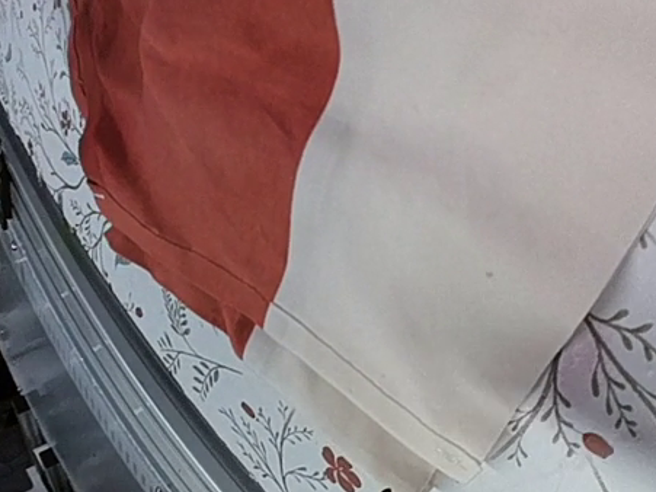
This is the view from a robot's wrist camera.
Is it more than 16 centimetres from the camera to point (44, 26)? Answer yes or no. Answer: Yes.
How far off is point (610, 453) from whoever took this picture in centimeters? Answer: The depth of point (610, 453) is 9.5 centimetres.
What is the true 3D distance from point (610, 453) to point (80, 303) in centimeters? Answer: The segment joining point (610, 453) and point (80, 303) has a length of 31.9 centimetres.
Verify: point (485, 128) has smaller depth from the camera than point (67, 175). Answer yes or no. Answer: Yes.
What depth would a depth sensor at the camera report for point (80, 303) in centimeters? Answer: The estimated depth of point (80, 303) from the camera is 31.1 centimetres.
